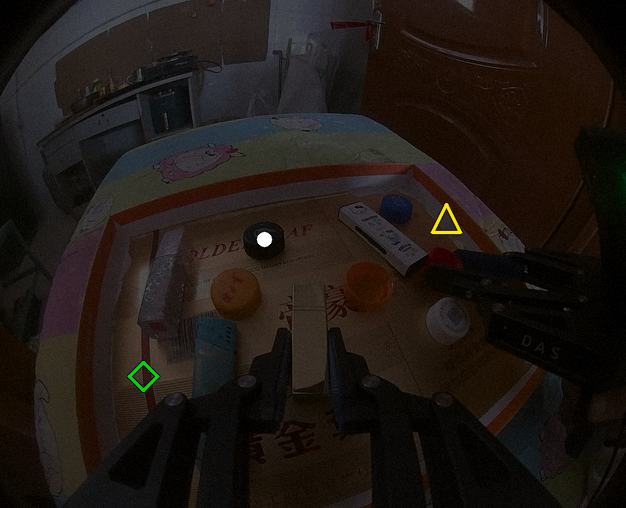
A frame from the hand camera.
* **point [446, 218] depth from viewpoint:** 196 mm
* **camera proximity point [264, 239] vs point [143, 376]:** point [143, 376]
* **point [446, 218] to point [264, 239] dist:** 165 mm
